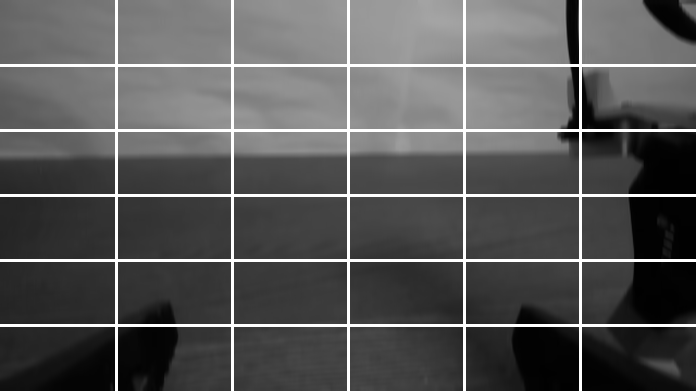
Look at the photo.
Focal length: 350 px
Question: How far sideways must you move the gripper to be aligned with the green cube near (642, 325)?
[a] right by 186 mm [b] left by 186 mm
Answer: [a]

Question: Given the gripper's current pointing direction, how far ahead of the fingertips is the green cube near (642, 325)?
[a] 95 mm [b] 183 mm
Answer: [a]

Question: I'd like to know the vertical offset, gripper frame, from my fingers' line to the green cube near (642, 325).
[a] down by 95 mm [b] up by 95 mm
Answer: [a]

